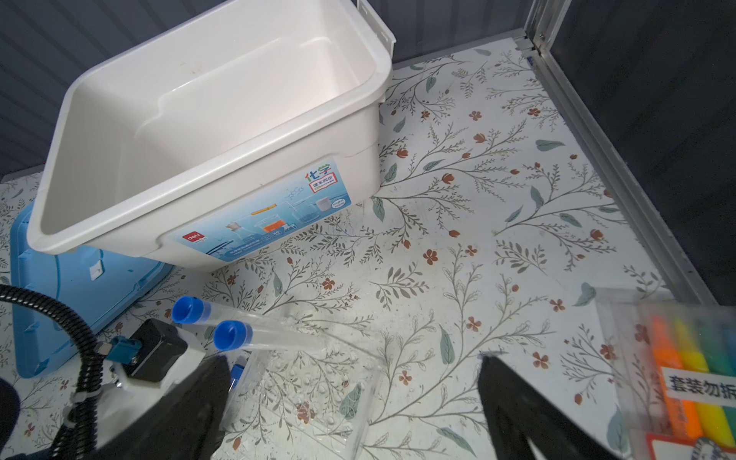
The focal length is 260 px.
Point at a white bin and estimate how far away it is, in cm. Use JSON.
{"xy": [220, 128], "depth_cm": 39.7}
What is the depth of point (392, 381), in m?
0.263
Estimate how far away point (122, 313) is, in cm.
36.6
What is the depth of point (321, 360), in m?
0.285
